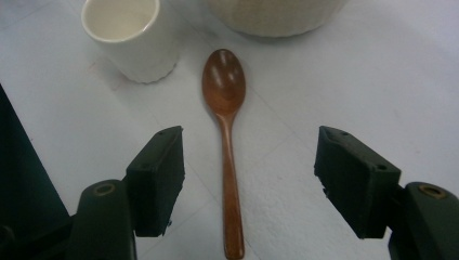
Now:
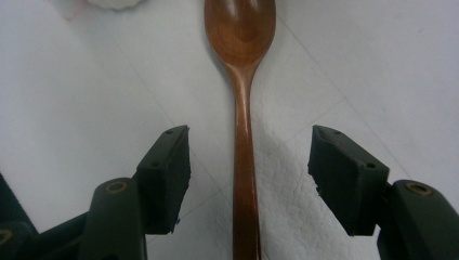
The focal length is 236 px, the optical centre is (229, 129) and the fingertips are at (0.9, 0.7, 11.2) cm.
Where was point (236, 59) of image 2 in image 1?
[222, 110]
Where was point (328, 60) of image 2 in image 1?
[281, 109]
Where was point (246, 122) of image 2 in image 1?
[229, 149]
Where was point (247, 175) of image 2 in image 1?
[231, 183]
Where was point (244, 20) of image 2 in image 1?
[226, 87]
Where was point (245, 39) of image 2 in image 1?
[227, 98]
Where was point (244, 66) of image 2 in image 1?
[227, 114]
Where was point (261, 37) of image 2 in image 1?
[237, 97]
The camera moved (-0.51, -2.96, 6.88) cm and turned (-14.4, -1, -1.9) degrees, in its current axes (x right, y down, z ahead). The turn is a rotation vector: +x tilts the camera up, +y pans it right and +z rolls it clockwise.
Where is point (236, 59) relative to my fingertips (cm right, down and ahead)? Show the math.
Same point in image 1: (222, 110)
Lens distortion: small
Without the rotation = (222, 110) rotated by (14.4, 1, 1.9) degrees = (228, 48)
Shift in y = 48 - 59 = -11 px
Pixels from centre = 48 - 129 = -81 px
Depth = (focal length * move down - pixels from centre * move ahead) / shift = (236 * (-2.96) - (-81) * 6.88) / (-11) = (-698.56 - (-557.28)) / (-11) = -141.28 / (-11) = 12.8 cm
Right of the camera = (x - centre x) * depth / focal length = (236 - 229) * 12.8 / 236 = 0.4 cm
Down from the camera = (y - centre y) * depth / focal length = (59 - 129) * 12.8 / 236 = -3.8 cm
Offset = (right, down, depth) - fingertips = (0.4, -3.8, 12.8) - (0.9, 0.7, 11.2) = (-0.5, -4.5, 1.6) cm
Would closing now pinch that exact spot? no
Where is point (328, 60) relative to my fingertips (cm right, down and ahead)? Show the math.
Same point in image 1: (281, 109)
Lens distortion: small
Without the rotation = (281, 109) rotated by (14.4, 1, 1.9) degrees = (290, 48)
Shift in x = 290 - 328 = -38 px
Pixels from centre = 290 - 229 = 61 px
Depth = (focal length * move right - pixels from centre * move ahead) / shift = (236 * (-0.51) - 61 * 6.88) / (-38) = (-120.36 - 419.68) / (-38) = -540.04 / (-38) = 14.2 cm
Right of the camera = (x - centre x) * depth / focal length = (328 - 229) * 14.2 / 236 = 6.0 cm
Down from the camera = (y - centre y) * depth / focal length = (60 - 129) * 14.2 / 236 = -4.2 cm
Offset = (right, down, depth) - fingertips = (6.0, -4.2, 14.2) - (0.9, 0.7, 11.2) = (5.1, -4.9, 3.0) cm
Would closing now pinch that exact spot? no
